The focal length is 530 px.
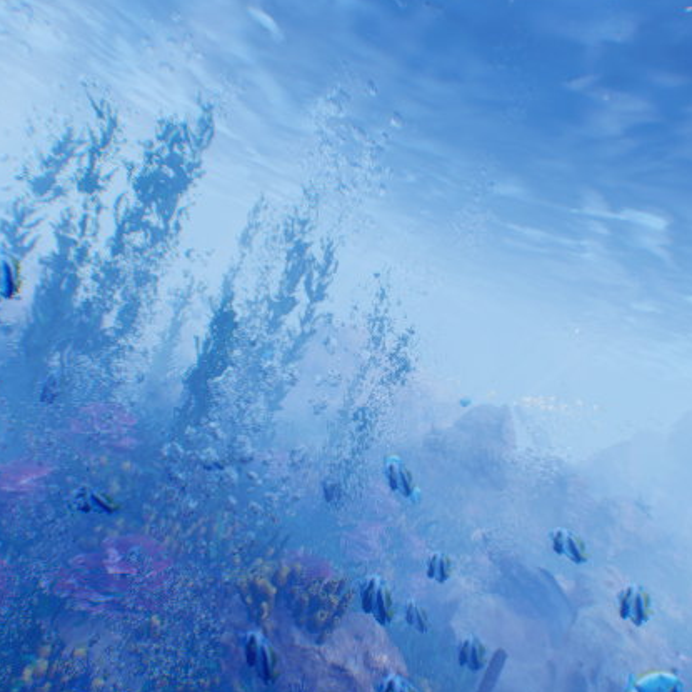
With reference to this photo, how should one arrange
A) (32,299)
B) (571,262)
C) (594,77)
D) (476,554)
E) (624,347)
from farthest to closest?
1. (624,347)
2. (32,299)
3. (571,262)
4. (476,554)
5. (594,77)

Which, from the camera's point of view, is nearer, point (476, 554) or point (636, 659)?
point (636, 659)

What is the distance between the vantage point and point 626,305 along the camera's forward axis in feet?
106

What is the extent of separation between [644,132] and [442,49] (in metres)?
5.48

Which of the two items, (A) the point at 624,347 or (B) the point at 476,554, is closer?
(B) the point at 476,554

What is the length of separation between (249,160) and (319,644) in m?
33.5

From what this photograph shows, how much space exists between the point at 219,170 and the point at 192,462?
125ft

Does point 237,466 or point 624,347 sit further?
point 624,347

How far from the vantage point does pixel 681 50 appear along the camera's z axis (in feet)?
33.4

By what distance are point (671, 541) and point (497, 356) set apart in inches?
1963

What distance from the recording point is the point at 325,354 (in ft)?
92.8

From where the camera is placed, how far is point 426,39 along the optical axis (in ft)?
44.6

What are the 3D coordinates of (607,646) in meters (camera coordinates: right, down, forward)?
(5.02, 5.75, 9.51)

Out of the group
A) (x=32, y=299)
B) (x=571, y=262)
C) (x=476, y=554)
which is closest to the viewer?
(x=476, y=554)

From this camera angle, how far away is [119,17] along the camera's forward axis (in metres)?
21.1

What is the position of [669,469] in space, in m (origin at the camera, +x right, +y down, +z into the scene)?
(19.89, 7.63, 31.00)

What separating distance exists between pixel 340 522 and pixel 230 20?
15.4 m

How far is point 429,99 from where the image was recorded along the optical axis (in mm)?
16653

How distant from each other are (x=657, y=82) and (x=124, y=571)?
13.7 m

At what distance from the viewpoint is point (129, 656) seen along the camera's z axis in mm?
7306

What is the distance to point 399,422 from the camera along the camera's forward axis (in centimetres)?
2653

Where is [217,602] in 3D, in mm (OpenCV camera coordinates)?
(-1993, 4065, 8288)

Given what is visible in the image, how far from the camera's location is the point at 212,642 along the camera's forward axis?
7729mm
